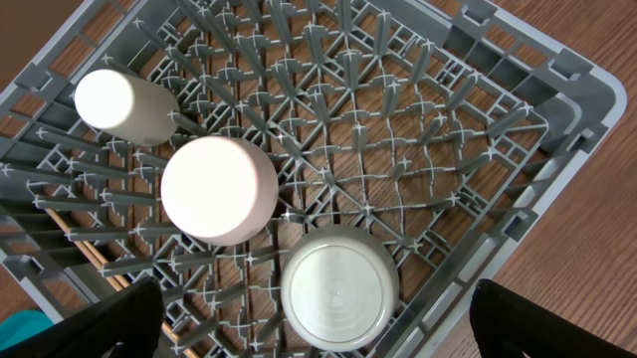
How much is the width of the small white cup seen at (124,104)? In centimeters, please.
Probably around 6.0 centimeters.
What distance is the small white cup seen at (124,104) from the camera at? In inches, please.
Its depth is about 11.9 inches.
